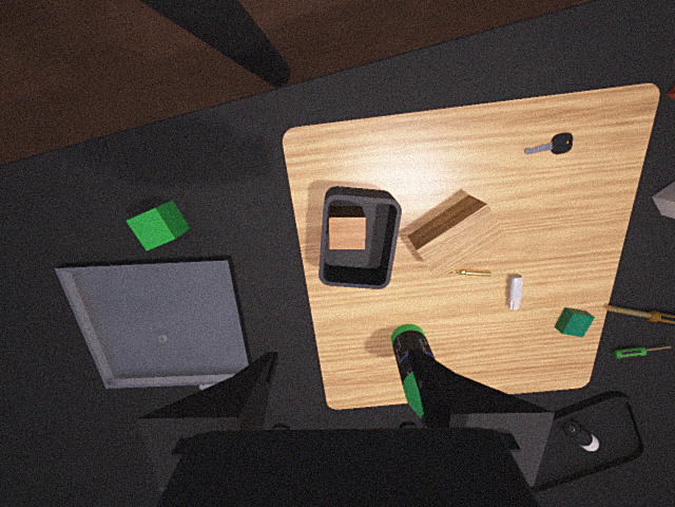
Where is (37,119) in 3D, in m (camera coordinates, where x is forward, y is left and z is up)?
(1.116, 1.076, 0.478)

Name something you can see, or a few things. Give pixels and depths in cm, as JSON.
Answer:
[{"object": "block", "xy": [347, 227], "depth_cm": 33.0}, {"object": "bin", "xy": [378, 240], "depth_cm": 39.0}, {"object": "cube", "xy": [158, 225], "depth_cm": 34.6}, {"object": "key", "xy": [555, 145], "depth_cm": 34.9}, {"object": "tray", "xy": [156, 307], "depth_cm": 42.7}, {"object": "plug", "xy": [515, 290], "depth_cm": 40.6}]

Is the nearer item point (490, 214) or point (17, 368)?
point (490, 214)

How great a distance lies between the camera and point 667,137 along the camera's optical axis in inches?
13.80

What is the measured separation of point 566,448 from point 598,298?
29.8cm

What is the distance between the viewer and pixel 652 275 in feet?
1.362

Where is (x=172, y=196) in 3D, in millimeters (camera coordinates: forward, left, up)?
(373, 198, 68)

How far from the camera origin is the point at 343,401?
1.629 feet

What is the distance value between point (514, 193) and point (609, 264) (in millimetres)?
172

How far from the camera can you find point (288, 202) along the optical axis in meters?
0.376

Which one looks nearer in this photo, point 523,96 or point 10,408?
point 523,96

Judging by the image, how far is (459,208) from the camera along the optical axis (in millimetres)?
360

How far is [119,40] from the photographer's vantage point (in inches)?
40.42

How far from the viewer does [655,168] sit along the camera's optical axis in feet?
1.191

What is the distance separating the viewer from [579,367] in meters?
0.472

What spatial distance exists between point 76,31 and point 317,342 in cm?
131.4

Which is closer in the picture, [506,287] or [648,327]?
[506,287]

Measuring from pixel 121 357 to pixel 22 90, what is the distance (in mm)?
1226
